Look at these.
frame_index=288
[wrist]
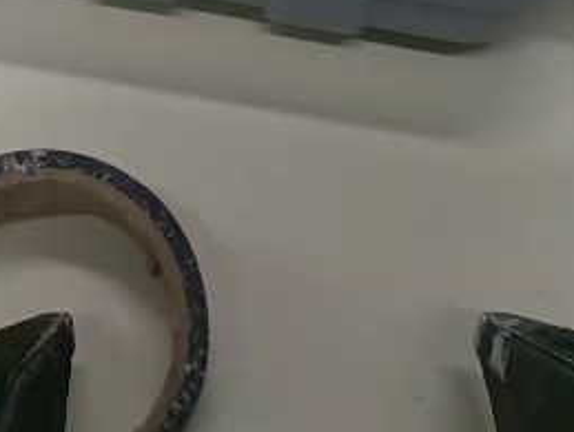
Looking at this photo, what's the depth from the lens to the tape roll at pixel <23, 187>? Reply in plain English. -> About 103 millimeters from the camera.
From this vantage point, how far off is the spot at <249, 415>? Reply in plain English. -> The camera is 106 millimeters from the spot at <249, 415>.
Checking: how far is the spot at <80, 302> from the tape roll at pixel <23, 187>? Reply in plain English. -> Estimated: 16 millimeters.
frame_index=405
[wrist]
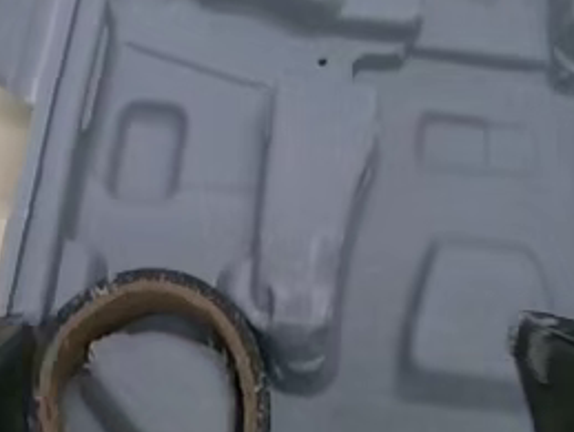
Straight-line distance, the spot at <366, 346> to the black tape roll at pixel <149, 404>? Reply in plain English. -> 41 millimeters or so.
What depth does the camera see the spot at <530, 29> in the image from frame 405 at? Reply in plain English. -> It's roughly 194 millimeters from the lens.
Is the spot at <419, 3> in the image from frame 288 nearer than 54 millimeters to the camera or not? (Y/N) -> N
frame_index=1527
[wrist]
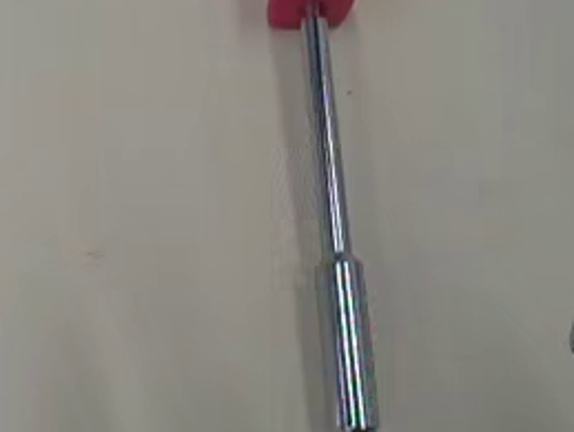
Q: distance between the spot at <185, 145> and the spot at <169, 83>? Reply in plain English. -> The distance is about 14 millimeters.
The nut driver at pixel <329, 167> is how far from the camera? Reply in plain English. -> The depth is 182 millimeters.
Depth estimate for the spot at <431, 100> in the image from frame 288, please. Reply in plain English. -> That's 124 millimeters.
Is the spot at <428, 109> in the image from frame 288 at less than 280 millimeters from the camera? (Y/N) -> Y
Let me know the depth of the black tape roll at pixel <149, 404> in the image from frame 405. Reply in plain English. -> Around 144 millimeters.
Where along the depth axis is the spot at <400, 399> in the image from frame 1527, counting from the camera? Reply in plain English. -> 167 millimeters or so.
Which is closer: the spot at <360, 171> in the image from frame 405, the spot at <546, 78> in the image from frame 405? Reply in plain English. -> Looks like the spot at <360, 171> in the image from frame 405.
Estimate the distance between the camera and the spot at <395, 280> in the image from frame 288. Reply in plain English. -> It's about 114 millimeters away.
